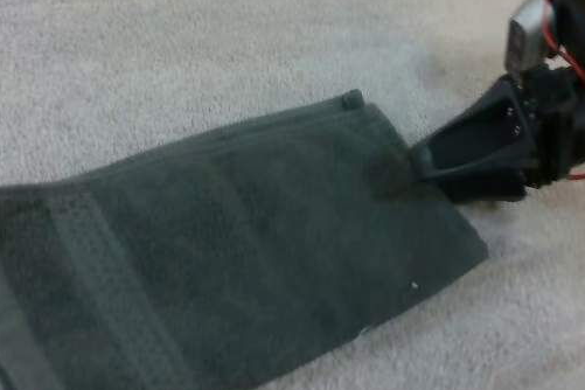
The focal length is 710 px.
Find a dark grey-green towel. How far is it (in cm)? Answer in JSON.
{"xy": [139, 290], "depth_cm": 33.9}
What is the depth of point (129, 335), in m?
0.327
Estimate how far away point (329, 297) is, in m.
0.388
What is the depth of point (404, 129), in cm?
47.5
